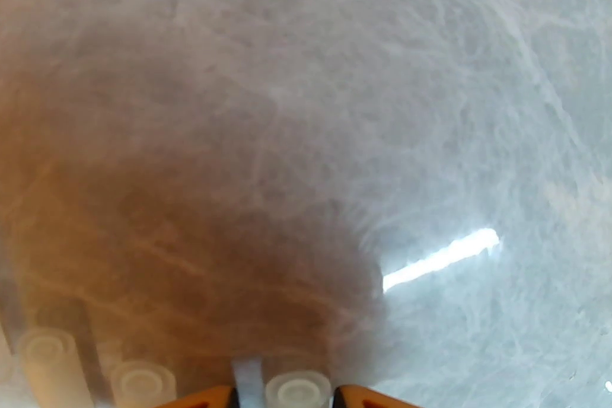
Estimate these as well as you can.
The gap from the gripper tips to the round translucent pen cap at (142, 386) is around 1.1 inches.
